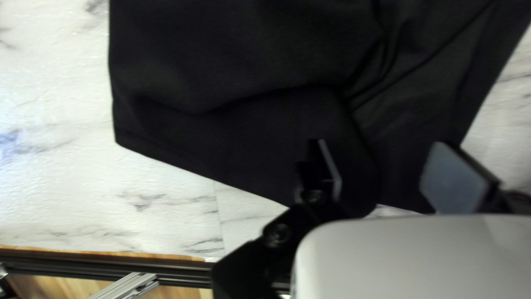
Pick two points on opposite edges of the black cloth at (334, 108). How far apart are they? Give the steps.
True size ≈ 25.0 cm
Edges: (113, 108), (478, 108)
Apparent size = 478 − 113 = 365 px
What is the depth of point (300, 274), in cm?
7.0
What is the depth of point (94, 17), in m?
0.20
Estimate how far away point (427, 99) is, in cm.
18.1
